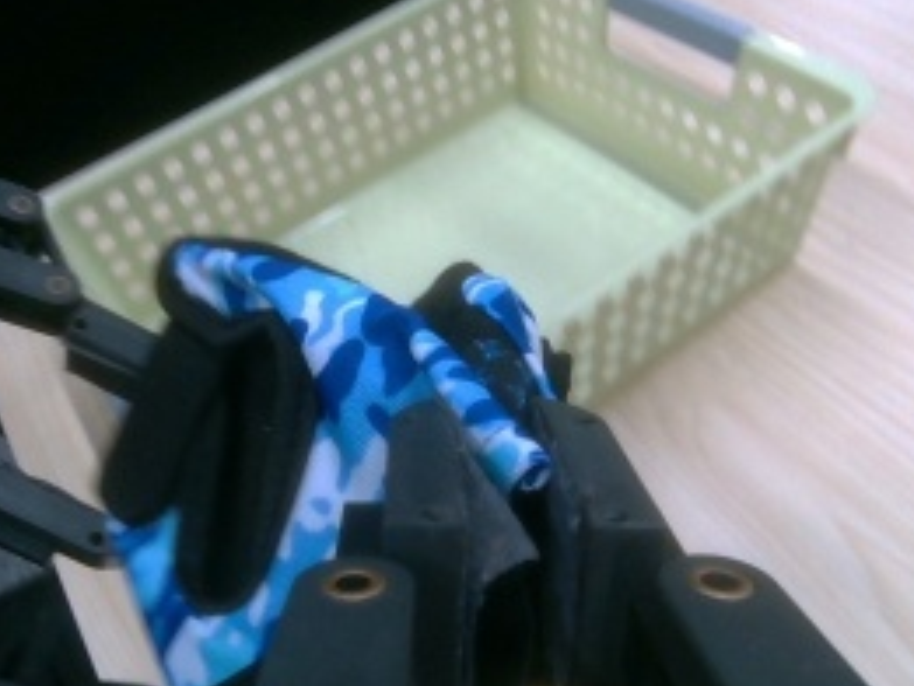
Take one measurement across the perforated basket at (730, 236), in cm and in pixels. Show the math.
Actual size ≈ 28.2 cm
Edge pixels: (180, 119), (804, 230)
Apparent size = sqrt((804 - 180)^2 + (230 - 119)^2) = 634 px
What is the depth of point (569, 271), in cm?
36.8
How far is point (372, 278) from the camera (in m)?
0.387
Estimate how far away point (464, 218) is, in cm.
40.0
